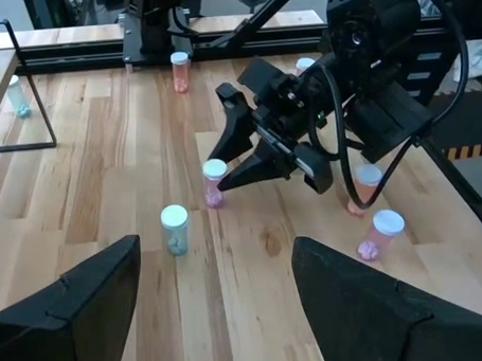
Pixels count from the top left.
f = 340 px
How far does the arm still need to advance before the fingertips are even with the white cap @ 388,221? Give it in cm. 20.1 cm
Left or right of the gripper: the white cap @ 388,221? right
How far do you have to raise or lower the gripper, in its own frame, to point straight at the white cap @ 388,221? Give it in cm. down: 8.1 cm
